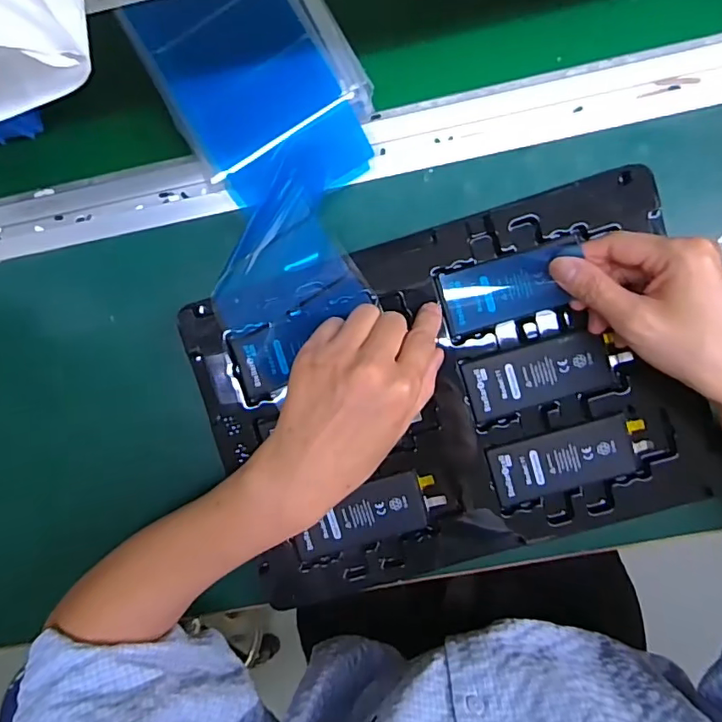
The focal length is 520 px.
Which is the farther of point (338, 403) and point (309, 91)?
point (309, 91)

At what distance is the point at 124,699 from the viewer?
295mm

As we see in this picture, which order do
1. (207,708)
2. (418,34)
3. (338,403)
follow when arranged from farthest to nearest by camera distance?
(418,34), (207,708), (338,403)

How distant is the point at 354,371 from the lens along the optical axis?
0.940 feet

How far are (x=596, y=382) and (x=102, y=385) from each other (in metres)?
0.591

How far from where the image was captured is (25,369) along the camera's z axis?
23.78 inches

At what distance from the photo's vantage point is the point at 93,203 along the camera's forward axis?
0.393 meters

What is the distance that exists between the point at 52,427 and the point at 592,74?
64.9cm

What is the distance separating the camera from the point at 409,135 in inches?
14.82

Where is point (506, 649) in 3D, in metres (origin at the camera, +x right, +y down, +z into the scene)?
(0.098, 0.194, 0.352)

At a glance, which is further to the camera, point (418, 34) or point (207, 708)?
point (418, 34)

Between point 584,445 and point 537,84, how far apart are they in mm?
254

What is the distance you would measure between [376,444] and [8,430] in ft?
1.618

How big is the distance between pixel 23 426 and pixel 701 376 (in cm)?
65.2

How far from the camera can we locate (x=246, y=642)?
107.1cm

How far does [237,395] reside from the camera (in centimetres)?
36.8

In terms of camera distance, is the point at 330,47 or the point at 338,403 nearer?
the point at 338,403

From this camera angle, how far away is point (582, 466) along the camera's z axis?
0.361 metres

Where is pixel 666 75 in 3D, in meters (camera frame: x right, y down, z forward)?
(0.211, -0.197, 0.362)

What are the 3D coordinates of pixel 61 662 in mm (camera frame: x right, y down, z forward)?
(-178, 179, 310)

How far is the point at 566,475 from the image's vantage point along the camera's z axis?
363 millimetres

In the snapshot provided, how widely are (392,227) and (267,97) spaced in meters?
0.121

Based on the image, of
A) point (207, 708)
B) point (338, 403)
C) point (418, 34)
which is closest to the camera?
point (338, 403)
